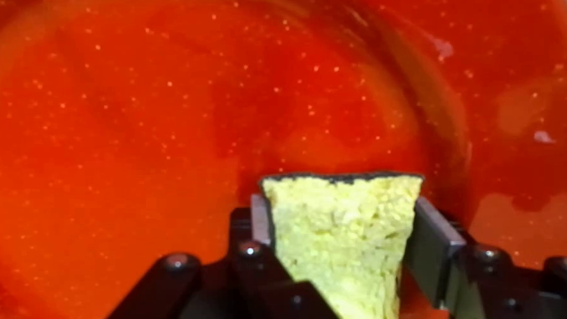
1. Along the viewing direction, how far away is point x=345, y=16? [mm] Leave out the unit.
140
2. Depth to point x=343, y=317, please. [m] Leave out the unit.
0.156
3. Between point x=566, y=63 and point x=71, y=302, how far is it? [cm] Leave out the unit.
19.9
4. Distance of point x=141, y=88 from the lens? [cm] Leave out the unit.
15.1
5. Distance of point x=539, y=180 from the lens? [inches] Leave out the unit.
6.1
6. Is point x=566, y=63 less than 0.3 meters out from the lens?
Yes
